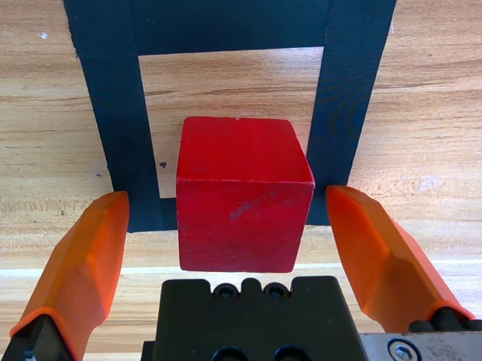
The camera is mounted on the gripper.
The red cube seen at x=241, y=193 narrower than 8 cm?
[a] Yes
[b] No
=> [a]
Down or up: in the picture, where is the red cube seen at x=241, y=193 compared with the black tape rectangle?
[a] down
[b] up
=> [a]
